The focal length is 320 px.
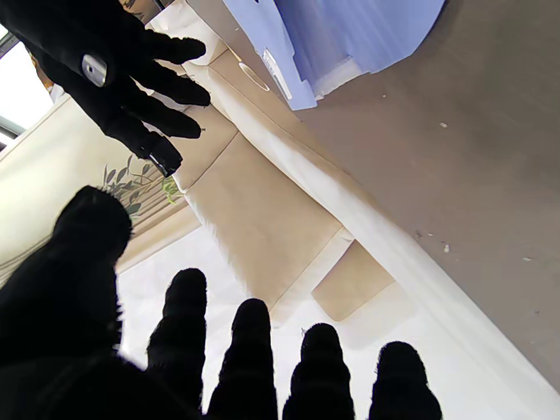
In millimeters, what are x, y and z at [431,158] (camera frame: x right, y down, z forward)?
(132, -45, 296)

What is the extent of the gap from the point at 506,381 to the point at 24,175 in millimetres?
1365

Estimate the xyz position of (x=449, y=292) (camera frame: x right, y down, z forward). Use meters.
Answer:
(0.238, 0.117, 0.474)

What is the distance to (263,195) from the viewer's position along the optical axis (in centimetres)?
68.2

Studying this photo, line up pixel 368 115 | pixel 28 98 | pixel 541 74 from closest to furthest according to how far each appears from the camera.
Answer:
1. pixel 541 74
2. pixel 368 115
3. pixel 28 98

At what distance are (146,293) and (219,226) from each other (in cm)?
20.4

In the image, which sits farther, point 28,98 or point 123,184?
point 28,98

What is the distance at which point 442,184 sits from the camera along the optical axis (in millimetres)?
309

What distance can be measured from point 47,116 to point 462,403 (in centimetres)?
142.3

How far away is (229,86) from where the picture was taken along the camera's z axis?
2.798 ft

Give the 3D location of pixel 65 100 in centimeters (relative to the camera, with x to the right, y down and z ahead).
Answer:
(-79.1, -40.4, 110.5)

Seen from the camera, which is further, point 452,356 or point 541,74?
point 452,356

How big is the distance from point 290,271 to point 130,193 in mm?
536

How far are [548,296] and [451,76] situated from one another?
0.657ft

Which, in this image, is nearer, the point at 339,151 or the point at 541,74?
the point at 541,74

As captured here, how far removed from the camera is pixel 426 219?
407 millimetres

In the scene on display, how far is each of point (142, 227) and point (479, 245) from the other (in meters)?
0.68

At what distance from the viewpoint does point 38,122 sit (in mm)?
1115

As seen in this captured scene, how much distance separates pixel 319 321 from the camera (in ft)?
1.64

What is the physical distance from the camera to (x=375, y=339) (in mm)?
474

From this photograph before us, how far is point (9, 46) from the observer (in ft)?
8.43

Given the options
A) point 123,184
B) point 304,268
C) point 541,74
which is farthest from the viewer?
point 123,184

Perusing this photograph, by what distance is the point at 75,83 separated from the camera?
21.0 centimetres
